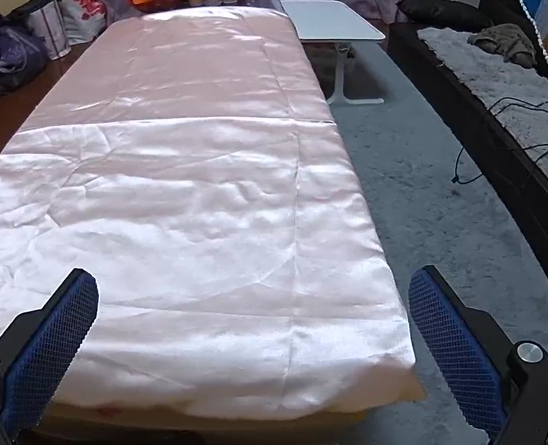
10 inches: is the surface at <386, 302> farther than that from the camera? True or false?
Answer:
True.
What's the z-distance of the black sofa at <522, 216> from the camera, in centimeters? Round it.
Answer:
The range from the camera to the black sofa at <522, 216> is 89 centimeters.
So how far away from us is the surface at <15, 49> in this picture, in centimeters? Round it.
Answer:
Along the camera's viewing axis, the surface at <15, 49> is 150 centimeters out.
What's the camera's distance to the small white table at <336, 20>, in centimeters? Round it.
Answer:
From the viewpoint of this photo, the small white table at <336, 20> is 135 centimeters away.
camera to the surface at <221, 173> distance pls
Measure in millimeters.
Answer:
From the viewpoint of this photo, the surface at <221, 173> is 464 millimeters away.
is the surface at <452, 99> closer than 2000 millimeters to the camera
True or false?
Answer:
True.
